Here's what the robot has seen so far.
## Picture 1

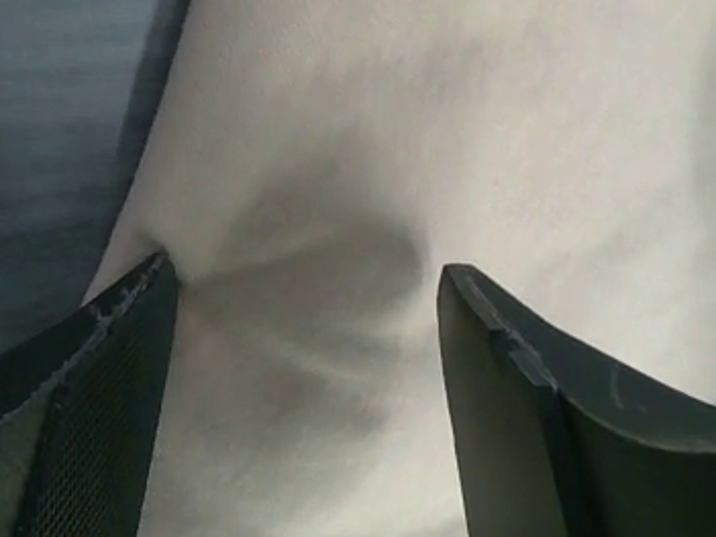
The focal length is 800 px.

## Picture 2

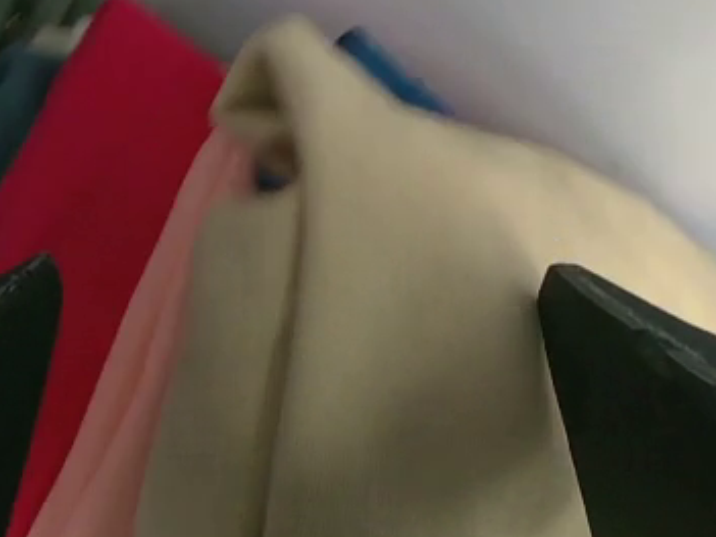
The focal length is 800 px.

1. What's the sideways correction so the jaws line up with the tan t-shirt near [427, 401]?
right: 0.8 in
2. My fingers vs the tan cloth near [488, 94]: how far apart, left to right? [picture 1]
right: 1.5 in
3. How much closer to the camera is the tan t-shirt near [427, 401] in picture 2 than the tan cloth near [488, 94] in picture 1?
1.5 in
